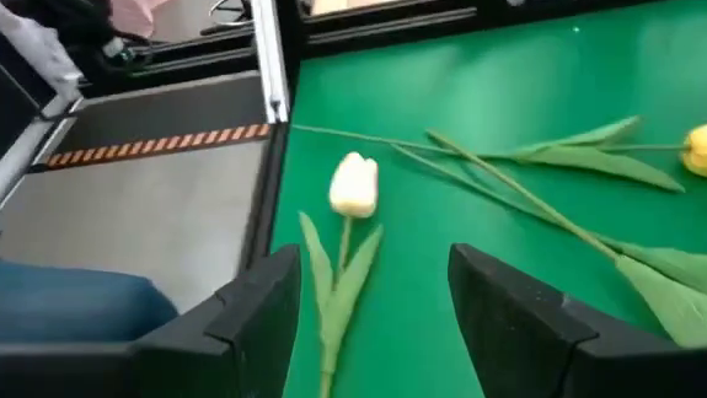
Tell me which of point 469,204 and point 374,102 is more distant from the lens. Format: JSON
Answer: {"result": "point 374,102"}
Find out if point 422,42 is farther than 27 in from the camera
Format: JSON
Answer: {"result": false}
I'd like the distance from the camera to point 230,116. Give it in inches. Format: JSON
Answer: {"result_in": 16.2}
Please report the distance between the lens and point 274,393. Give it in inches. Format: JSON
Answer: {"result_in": 3.1}
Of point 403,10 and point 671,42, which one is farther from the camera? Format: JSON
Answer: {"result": "point 403,10"}
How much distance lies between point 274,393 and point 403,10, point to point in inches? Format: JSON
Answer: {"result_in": 17.8}
